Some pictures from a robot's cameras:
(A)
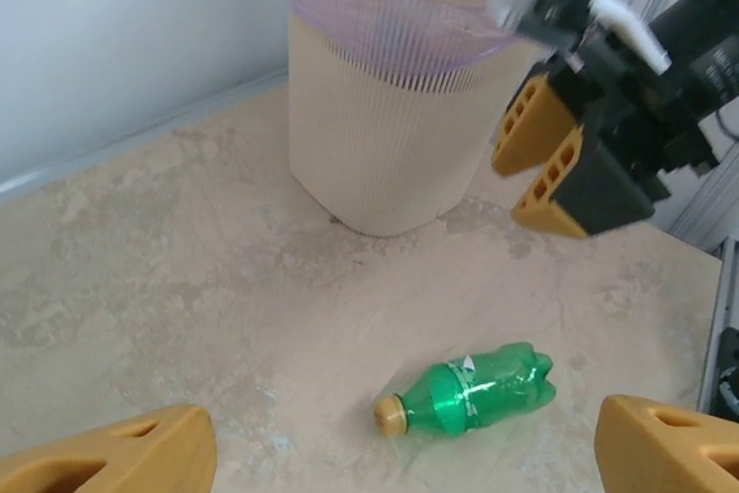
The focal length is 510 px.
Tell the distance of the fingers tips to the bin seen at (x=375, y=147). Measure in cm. 43.2 cm.
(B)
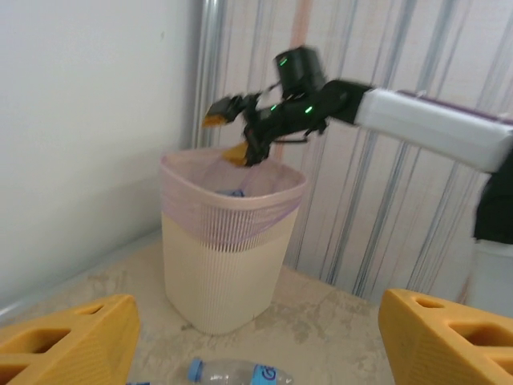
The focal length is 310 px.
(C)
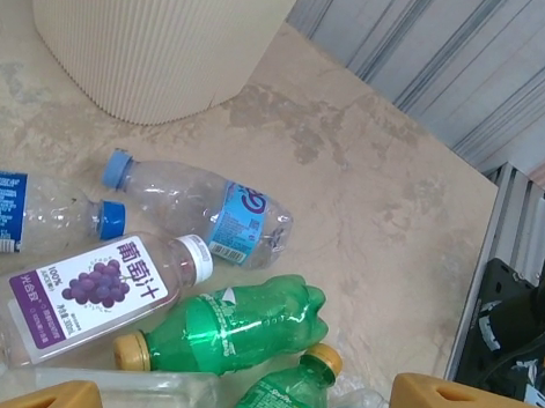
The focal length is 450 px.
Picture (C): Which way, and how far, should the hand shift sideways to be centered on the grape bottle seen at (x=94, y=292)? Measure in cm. Left by 10.0 cm.
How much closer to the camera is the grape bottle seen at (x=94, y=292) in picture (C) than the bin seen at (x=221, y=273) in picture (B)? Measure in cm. 21.9 cm.
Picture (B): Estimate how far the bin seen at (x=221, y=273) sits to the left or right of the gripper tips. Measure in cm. Left by 5.6 cm.
